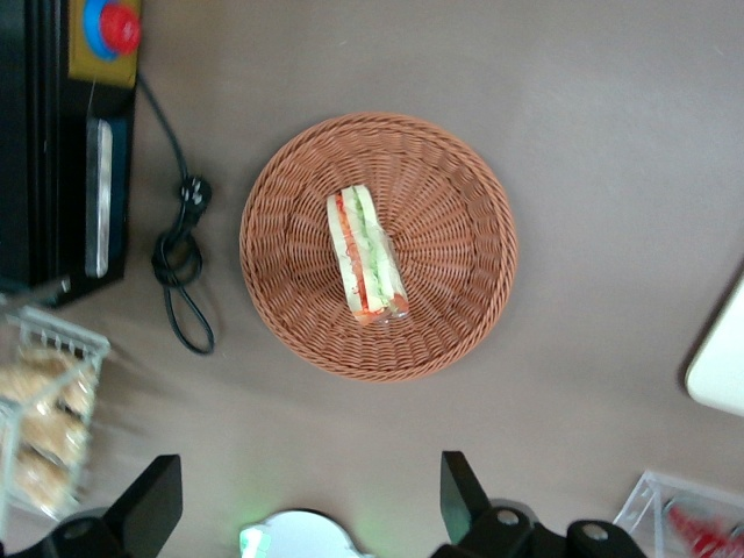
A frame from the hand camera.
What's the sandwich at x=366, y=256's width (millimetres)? About 54 mm across.
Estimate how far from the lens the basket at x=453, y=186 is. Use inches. Close to 19.3 in.
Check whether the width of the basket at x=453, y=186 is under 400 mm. Yes
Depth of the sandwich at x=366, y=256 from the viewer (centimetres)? 43.6 cm.
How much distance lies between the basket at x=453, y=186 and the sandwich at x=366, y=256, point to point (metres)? Estimated: 0.134 m.
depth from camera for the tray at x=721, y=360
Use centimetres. 52.8 cm from the camera.
